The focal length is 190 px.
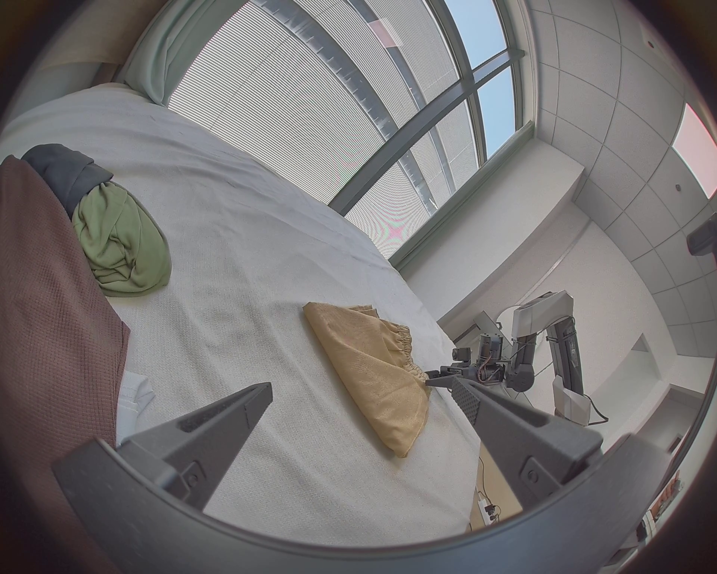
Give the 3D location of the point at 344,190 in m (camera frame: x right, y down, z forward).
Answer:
(-0.107, -0.756, 1.408)

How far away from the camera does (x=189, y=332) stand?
14.3cm

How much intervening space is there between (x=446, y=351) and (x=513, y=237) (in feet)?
5.59

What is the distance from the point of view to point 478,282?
1812mm

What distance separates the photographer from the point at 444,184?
175.3 cm

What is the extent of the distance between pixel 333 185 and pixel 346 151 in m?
0.27

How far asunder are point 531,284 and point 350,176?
8.362 ft

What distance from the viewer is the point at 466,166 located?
1692 mm

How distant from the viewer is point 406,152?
4.267 ft

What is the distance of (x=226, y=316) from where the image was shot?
0.19 m

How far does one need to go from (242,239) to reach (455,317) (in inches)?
104.34

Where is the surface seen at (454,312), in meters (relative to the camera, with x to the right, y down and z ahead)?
(1.129, 0.288, 2.119)

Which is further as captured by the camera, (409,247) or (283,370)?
(409,247)

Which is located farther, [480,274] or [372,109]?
[480,274]

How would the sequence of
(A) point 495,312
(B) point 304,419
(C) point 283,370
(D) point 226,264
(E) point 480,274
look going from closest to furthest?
(B) point 304,419, (C) point 283,370, (D) point 226,264, (E) point 480,274, (A) point 495,312

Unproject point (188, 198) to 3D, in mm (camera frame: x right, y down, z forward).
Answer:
(-287, -152, 244)

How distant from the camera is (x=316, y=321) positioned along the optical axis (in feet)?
0.88

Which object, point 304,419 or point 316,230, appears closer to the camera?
point 304,419

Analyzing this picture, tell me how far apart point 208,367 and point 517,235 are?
2.40m

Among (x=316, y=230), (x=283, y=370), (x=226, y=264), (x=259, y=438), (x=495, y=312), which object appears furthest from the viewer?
(x=495, y=312)

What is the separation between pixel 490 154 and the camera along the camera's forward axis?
67.90 inches

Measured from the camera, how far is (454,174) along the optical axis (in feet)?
5.60

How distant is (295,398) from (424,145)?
181.5 cm
